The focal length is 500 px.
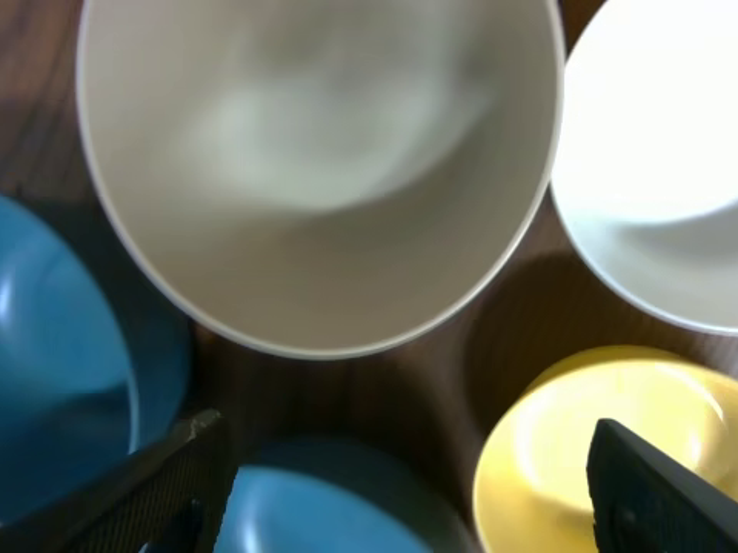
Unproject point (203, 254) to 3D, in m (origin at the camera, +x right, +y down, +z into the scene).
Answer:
(-0.067, -0.009, 0.207)

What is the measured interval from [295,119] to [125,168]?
2.90 inches

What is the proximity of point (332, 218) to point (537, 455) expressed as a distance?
5.60 inches

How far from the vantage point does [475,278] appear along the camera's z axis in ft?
0.513

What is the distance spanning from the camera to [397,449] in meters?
0.248

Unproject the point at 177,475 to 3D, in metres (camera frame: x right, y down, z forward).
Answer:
(-0.030, 0.032, 0.081)

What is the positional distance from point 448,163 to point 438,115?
0.79 inches

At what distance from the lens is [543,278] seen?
0.207m

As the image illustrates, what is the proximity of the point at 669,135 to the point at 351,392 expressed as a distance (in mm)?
179

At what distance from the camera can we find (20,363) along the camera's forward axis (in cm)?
30.9

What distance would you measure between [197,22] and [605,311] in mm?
213

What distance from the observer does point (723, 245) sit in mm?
180

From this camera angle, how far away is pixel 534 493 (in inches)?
8.74

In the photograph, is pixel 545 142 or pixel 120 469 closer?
pixel 120 469

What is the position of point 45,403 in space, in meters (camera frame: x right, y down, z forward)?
(-0.193, 0.076, 0.311)

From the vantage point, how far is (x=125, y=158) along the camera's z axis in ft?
0.683

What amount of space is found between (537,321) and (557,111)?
0.098 meters

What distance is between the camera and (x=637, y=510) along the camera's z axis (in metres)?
0.071

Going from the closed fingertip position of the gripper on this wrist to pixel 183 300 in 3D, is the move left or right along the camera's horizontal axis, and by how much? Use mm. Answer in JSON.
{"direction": "left", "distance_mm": 74}

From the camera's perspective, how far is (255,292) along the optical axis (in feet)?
0.648

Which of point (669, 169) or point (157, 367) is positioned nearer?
point (669, 169)

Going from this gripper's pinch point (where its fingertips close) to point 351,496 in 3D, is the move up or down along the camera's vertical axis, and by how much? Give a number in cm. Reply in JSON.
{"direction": "down", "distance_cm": 4.9}

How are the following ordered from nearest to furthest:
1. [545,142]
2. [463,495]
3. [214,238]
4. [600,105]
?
[545,142], [600,105], [214,238], [463,495]

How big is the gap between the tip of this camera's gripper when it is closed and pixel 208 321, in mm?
111

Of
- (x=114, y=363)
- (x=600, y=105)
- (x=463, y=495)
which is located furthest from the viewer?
(x=114, y=363)

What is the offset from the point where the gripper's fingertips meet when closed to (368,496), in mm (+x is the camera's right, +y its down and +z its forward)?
(-7, 50, 96)

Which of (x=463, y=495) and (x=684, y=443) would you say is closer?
(x=684, y=443)
